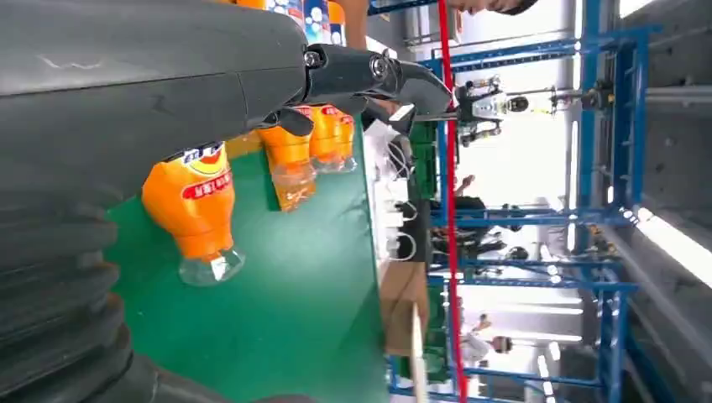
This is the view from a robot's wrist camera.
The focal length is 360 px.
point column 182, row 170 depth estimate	0.31 m
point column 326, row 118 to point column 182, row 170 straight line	0.31 m
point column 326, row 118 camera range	0.59 m
